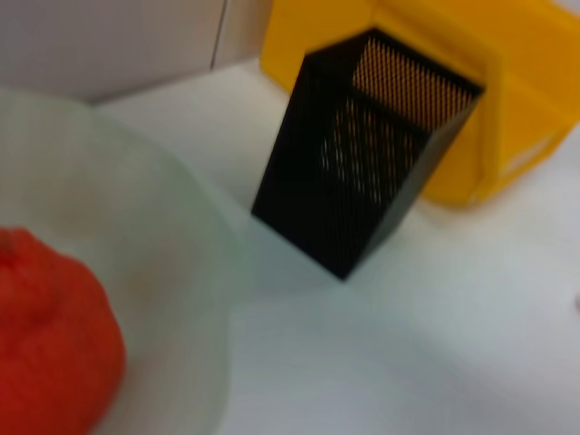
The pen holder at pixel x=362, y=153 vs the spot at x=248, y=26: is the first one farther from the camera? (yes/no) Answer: No.
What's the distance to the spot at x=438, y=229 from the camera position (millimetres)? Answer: 366
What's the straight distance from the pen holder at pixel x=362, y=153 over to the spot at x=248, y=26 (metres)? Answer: 0.211
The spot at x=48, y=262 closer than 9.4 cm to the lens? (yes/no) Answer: No.
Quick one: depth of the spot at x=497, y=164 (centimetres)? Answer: 32.2
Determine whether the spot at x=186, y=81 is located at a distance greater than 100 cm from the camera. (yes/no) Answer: No.
